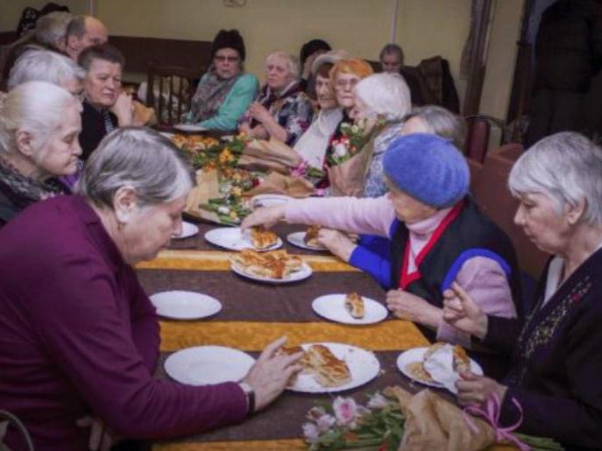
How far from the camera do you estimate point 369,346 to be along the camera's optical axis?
1961 millimetres

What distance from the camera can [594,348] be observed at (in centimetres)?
165

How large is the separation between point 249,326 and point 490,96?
22.5 ft

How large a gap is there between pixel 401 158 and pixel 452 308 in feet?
1.68

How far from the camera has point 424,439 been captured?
4.64 feet

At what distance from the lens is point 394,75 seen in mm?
3570

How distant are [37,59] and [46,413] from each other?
2057 millimetres

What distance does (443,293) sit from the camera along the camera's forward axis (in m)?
2.23

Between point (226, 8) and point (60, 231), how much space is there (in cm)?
720

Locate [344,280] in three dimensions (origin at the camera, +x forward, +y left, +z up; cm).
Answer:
(246, -15, -19)

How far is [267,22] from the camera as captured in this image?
831 cm

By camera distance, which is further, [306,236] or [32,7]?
[32,7]

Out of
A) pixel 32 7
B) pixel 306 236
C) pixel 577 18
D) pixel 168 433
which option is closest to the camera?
pixel 168 433

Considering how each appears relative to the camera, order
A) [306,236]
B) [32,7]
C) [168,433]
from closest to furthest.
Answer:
1. [168,433]
2. [306,236]
3. [32,7]

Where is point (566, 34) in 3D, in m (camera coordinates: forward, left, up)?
(6.62, -2.44, 1.75)

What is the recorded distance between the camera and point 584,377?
165cm

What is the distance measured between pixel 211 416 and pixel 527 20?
7115 mm

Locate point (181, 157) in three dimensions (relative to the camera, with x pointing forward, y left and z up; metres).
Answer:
(1.60, 0.26, 0.15)

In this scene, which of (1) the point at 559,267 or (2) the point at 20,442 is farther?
(1) the point at 559,267

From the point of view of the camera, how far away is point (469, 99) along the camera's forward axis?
8.13 meters

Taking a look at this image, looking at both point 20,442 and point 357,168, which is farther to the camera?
point 357,168

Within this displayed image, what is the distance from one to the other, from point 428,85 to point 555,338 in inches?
264

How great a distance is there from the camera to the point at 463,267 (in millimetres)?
2245
